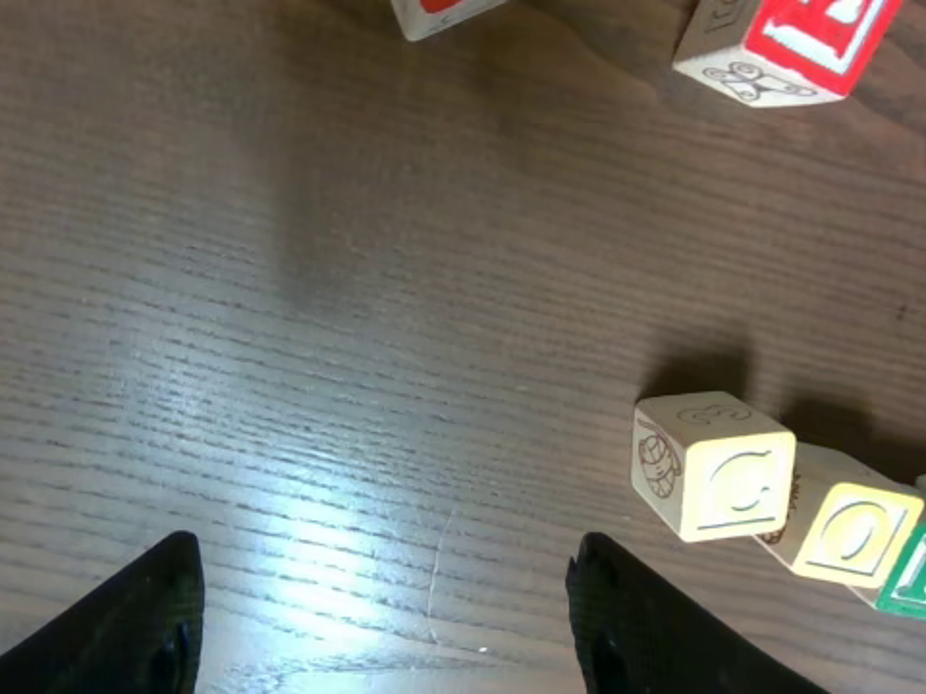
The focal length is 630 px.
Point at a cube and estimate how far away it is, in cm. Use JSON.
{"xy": [710, 446], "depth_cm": 16.0}
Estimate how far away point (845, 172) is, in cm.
17.3
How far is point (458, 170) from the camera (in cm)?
16.5
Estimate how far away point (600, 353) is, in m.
0.183
